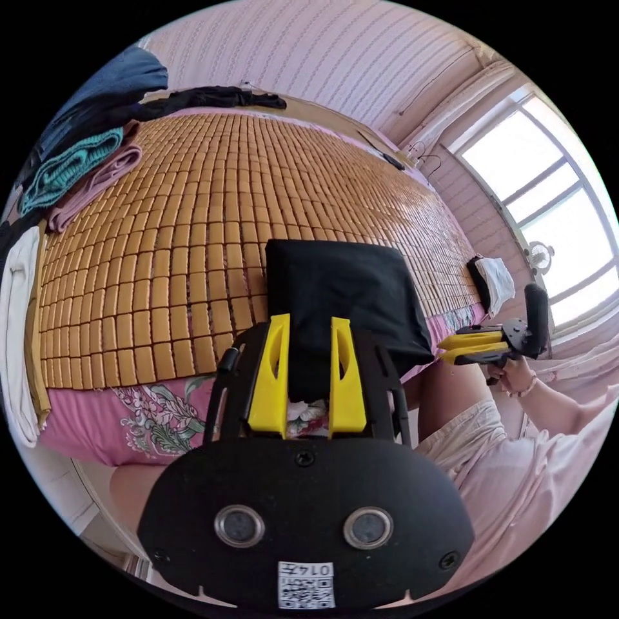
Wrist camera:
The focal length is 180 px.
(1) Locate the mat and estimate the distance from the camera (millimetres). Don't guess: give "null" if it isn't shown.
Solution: 225,213, 239mm
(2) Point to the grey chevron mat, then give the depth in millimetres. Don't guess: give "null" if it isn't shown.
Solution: null
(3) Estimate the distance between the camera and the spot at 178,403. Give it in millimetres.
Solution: 153
